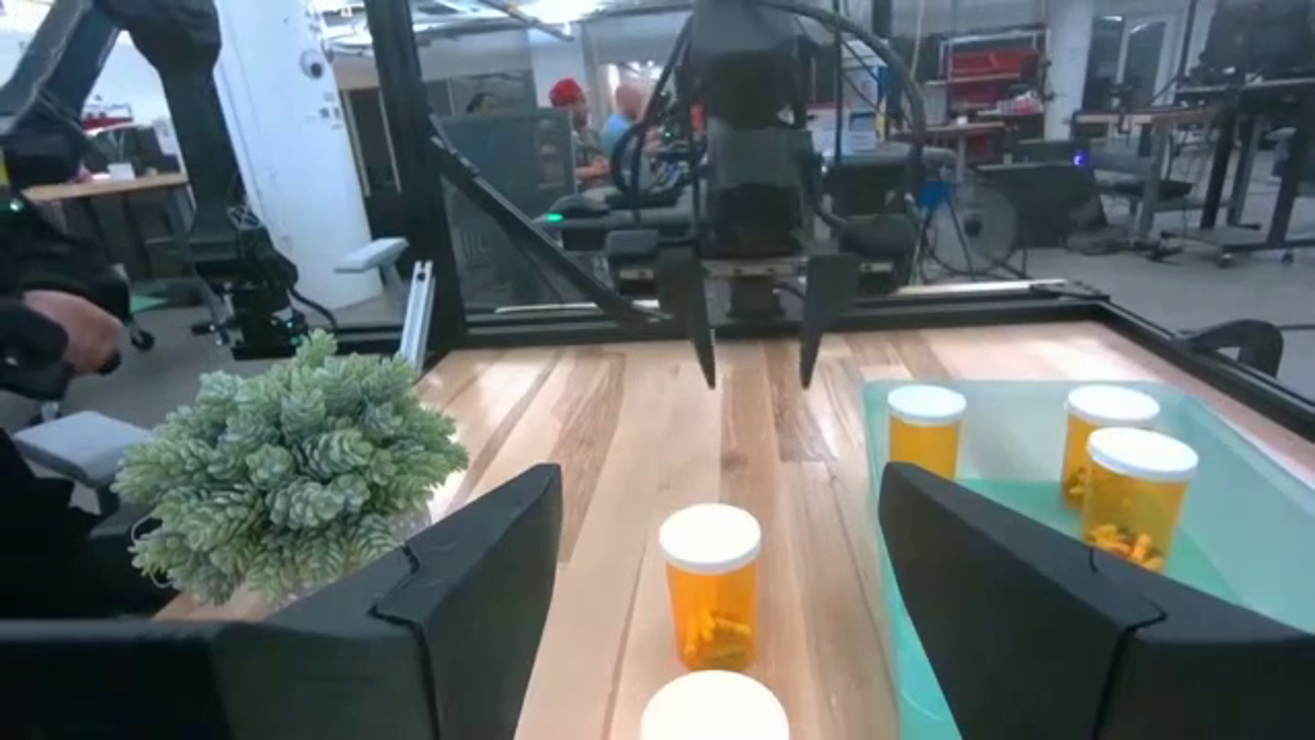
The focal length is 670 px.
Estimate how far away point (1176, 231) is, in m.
3.668
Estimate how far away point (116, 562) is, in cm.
37.0
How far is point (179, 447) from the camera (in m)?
0.305
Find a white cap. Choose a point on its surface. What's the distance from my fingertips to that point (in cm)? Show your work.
Where the fingertips would meet: pixel (722, 486), depth ≈ 10.9 cm
White cap: pixel (714, 706), depth ≈ 21.3 cm
Forward = object depth − fingertip depth = 21.3 − 10.9 = 10.4 cm
Right of the fingertips ≈ 0.8 cm
Down from the fingertips ≈ 8.9 cm
Distance = √(forward² + right² + down²) = √(10.4² + 0.8² + 8.9²) = 13.7 cm
